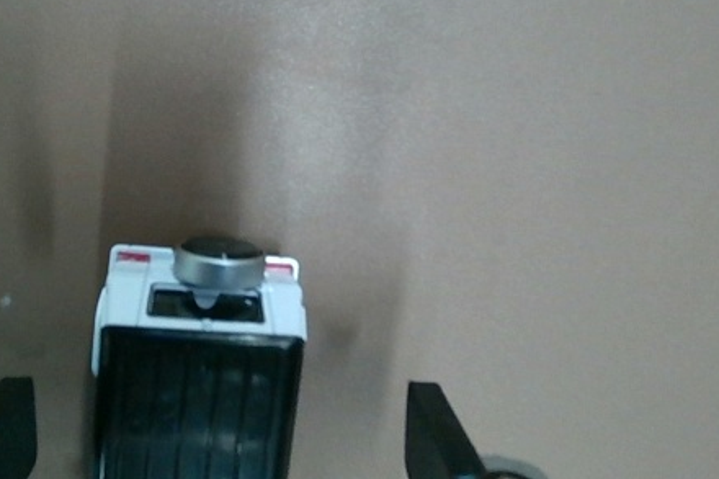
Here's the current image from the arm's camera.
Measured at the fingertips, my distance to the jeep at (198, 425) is 33 mm.
